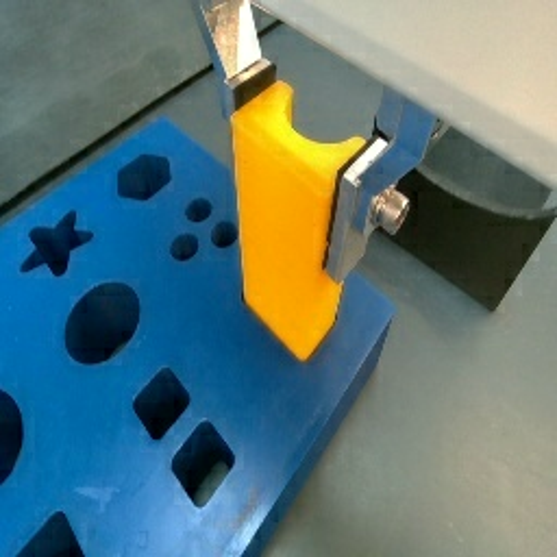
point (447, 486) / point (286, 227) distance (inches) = 6.2
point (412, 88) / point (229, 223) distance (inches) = 6.9
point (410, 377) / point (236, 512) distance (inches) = 5.5
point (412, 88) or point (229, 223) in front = point (412, 88)
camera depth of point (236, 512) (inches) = 5.9
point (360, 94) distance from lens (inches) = 15.7
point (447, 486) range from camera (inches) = 7.8
